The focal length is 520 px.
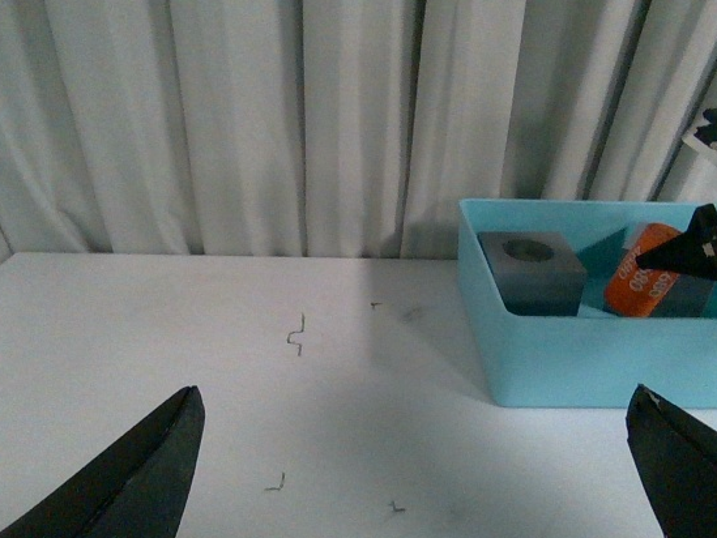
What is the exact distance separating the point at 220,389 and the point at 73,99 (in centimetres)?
34.6

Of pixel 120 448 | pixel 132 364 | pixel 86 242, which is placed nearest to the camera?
pixel 120 448

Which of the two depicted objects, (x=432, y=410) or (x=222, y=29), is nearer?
(x=432, y=410)

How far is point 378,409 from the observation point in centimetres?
45.2

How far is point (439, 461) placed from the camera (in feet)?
1.328

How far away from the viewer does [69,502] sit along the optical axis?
0.068 metres

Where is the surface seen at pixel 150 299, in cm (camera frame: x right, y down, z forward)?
(-23.6, 3.5, 58.9)

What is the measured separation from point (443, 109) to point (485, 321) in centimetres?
23.1

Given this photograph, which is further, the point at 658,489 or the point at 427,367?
the point at 427,367

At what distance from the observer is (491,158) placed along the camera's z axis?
0.598 meters

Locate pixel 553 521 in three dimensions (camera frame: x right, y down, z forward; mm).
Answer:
(137, 178, 361)

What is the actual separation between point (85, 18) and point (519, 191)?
501 millimetres

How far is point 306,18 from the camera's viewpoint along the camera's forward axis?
1.678 feet

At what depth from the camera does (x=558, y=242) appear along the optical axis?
53.9 centimetres

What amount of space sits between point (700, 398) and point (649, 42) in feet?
1.163

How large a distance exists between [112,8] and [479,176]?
0.418 metres

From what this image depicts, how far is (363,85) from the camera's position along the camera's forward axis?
1.810 feet

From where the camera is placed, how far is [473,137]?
0.579 metres

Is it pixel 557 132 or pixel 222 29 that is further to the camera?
pixel 557 132

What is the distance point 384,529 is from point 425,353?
196 millimetres

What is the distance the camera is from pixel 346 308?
22.85 inches

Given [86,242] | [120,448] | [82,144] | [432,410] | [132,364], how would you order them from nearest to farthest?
[120,448] < [432,410] < [132,364] < [82,144] < [86,242]

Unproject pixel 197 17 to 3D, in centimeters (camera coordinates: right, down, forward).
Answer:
(-15.6, -24.4, 50.8)
